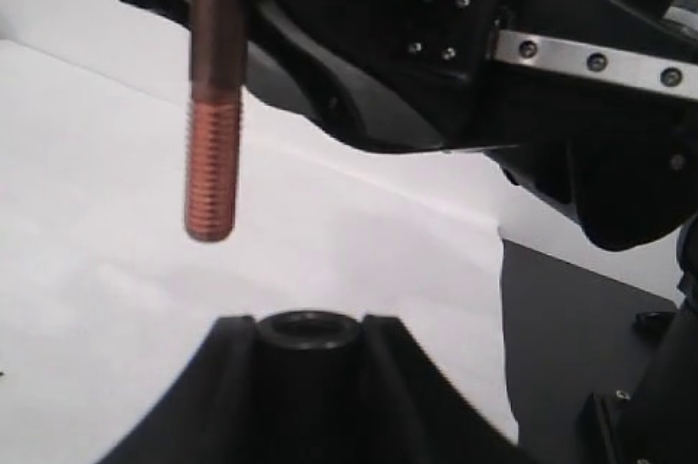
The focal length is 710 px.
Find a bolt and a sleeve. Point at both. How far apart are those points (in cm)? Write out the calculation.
Bolt: pixel (214, 74), depth ≈ 11.4 cm
Sleeve: pixel (305, 435), depth ≈ 9.8 cm
Difference across the image ≈ 5.3 cm
Depth difference = 11.4 − 9.8 = 1.6 cm
Straight-line distance = √(difference across the image² + depth difference²) = √(5.3² + 1.6²) = 5.5 cm
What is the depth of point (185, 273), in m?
0.446
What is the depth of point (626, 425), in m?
0.408
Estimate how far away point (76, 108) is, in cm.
68.7
